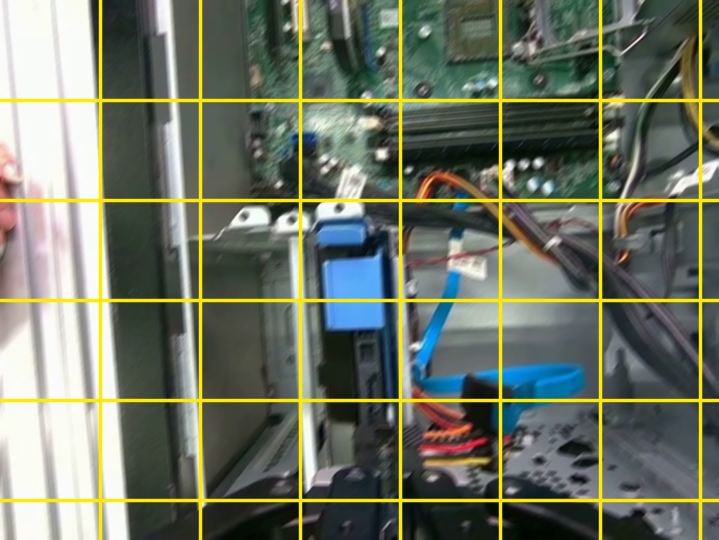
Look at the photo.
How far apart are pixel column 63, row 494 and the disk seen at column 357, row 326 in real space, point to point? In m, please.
About 0.338 m
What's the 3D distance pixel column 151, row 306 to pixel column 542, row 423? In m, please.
About 0.265 m
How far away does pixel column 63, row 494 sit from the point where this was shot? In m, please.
About 0.352 m
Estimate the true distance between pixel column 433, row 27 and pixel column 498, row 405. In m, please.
About 0.253 m
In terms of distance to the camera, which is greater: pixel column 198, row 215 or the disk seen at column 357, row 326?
Pixel column 198, row 215
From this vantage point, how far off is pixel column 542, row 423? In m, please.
About 0.305 m
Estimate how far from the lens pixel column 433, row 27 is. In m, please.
About 0.298 m
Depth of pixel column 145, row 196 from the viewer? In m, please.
About 0.155 m
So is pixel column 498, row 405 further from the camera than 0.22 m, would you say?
No
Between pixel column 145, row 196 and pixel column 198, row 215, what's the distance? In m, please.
About 0.043 m
